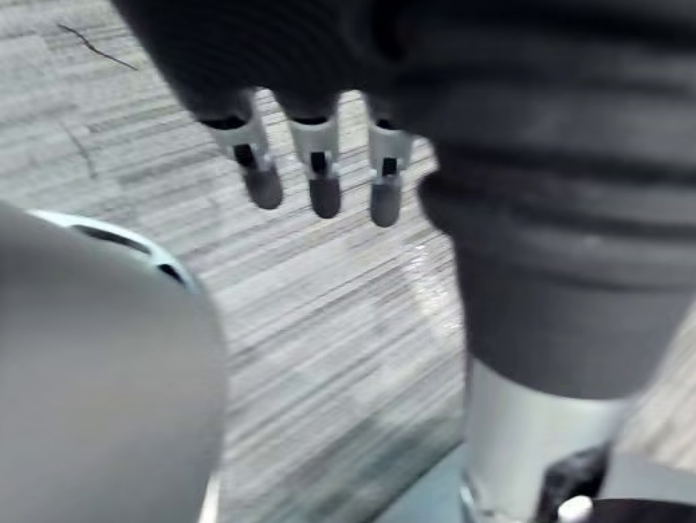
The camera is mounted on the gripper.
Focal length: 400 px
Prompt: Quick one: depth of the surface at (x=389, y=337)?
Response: 65.3cm from the camera.

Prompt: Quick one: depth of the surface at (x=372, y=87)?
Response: 6.3cm from the camera.

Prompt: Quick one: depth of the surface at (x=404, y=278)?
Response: 67.5cm from the camera.

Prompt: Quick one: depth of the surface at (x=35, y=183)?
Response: 50.6cm from the camera.

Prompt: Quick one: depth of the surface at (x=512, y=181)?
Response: 5.3cm from the camera.

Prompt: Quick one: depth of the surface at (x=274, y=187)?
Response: 19.6cm from the camera.

